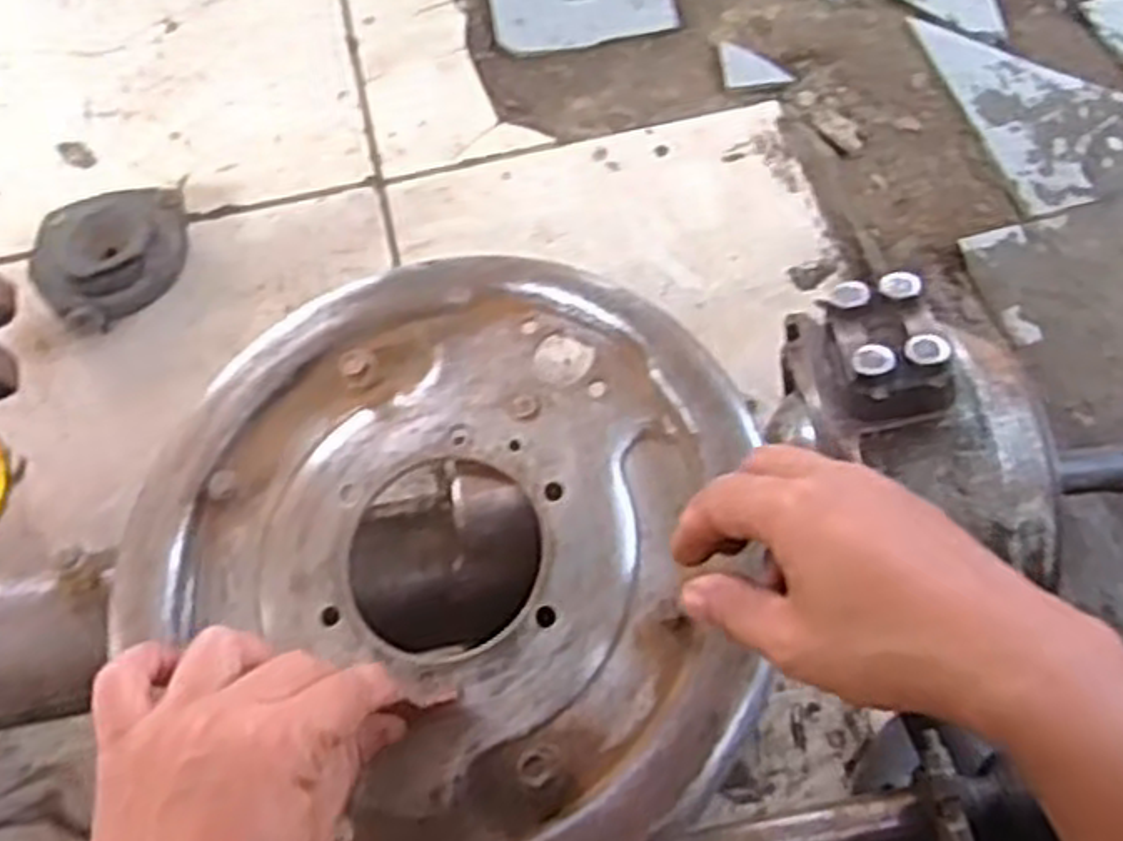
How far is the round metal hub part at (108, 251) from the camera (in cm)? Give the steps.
Edges: (29, 260), (186, 260)
Actual span ≈ 14.0 cm
Span in pixels = 186 - 29 = 157 px
Focal length ≈ 1110 px
Distance from the camera = focal length * actual span / span in pixels = 1110 * 14.0 / 157 = 99.0 cm
